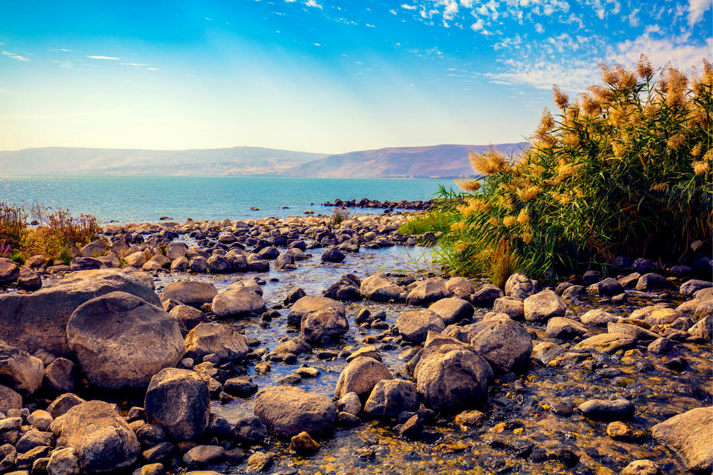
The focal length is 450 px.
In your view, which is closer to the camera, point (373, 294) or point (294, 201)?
point (373, 294)

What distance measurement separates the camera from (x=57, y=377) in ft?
17.5

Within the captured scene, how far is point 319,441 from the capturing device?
4.35 meters

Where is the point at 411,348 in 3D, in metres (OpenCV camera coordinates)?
(0.80, 1.62, 6.57)

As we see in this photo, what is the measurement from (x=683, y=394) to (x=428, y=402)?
2781 mm

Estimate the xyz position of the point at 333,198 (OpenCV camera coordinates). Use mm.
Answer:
(-3785, -6528, 74812)

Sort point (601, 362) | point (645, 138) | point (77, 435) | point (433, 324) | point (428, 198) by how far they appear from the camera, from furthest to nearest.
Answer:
1. point (428, 198)
2. point (645, 138)
3. point (433, 324)
4. point (601, 362)
5. point (77, 435)

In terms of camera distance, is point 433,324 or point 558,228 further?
point 558,228

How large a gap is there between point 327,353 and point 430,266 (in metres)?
7.32

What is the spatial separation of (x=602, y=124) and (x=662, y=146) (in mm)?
1407

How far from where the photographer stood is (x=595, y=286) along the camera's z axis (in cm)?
923

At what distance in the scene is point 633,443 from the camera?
13.3 feet

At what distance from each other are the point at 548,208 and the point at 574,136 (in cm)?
169

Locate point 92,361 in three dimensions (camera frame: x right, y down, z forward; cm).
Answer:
(-320, 150, 547)

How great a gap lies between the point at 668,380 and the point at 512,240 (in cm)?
571

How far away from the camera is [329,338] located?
714cm

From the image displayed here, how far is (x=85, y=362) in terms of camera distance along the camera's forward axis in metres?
5.53

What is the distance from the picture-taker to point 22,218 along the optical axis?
17.0 metres

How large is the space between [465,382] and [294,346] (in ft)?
9.09

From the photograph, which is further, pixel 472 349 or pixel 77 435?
pixel 472 349

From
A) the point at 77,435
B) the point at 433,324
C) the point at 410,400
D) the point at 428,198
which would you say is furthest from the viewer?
the point at 428,198

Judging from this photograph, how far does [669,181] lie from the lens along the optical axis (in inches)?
360

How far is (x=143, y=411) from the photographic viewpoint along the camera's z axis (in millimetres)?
4621
